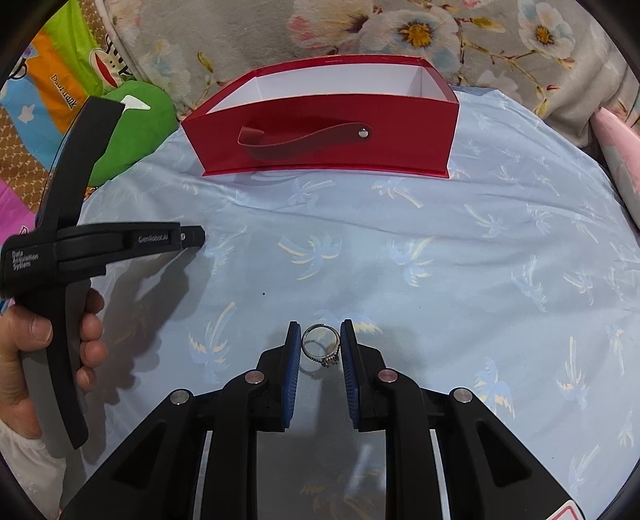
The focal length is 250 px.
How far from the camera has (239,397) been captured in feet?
0.207

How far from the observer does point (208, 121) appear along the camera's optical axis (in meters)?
0.235

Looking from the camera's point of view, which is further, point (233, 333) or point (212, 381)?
point (233, 333)

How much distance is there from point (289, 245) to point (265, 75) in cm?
40.3

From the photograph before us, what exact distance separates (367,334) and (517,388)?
0.355 feet

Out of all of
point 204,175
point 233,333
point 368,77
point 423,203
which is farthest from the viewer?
point 368,77

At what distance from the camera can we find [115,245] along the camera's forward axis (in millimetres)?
91

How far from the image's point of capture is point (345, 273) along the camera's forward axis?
175 millimetres

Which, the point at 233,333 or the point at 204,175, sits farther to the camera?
the point at 204,175

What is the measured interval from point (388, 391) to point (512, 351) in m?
0.117

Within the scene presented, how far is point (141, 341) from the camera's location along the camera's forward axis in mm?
154

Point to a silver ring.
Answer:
(320, 346)

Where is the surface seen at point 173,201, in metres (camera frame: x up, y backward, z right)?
(0.089, -0.277, -0.195)

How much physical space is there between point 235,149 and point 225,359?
0.246 metres

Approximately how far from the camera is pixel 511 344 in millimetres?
123

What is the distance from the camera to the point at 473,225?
192 millimetres

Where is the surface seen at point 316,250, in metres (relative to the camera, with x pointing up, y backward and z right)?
(0.014, -0.191, -0.004)

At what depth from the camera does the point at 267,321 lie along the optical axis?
15.8 centimetres
